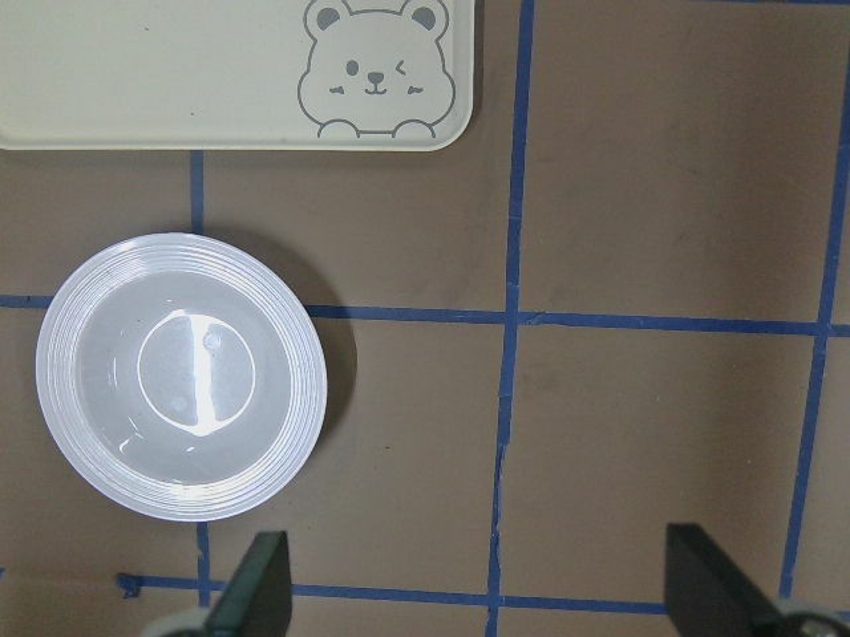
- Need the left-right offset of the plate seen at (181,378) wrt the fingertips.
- The horizontal offset in the image from the tool tip to the plate seen at (181,378) is 20.9 centimeters to the left.
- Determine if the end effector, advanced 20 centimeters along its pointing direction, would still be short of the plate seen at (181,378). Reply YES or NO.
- YES
